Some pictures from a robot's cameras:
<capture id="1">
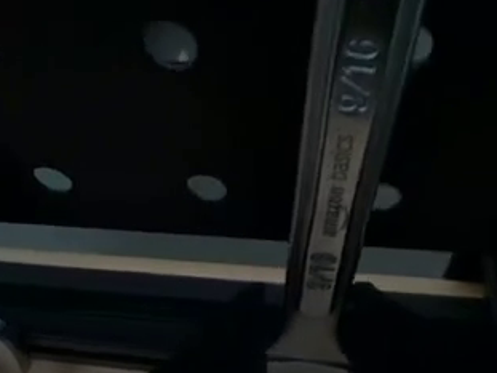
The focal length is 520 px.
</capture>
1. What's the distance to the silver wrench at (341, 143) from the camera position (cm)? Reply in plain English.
Its depth is about 6.8 cm.
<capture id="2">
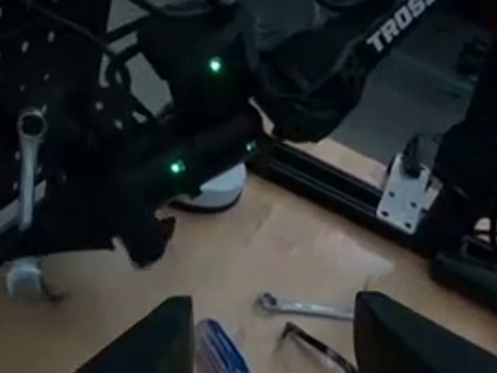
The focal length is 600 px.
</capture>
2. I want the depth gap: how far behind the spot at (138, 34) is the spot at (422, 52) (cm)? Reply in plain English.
Around 341.3 cm deeper.
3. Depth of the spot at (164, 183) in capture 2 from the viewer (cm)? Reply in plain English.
Maybe 42.4 cm.
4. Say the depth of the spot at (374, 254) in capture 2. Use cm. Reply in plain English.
Somewhere near 71.2 cm.
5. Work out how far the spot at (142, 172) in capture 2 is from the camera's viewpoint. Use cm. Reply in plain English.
It's about 41.5 cm away.
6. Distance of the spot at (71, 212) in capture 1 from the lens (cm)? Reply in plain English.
11.0 cm or so.
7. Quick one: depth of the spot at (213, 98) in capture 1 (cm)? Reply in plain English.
It's about 7.9 cm away.
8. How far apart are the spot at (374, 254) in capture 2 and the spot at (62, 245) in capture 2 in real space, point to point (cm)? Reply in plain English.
About 39.8 cm.
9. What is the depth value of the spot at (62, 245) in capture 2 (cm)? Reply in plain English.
Looks like 43.7 cm.
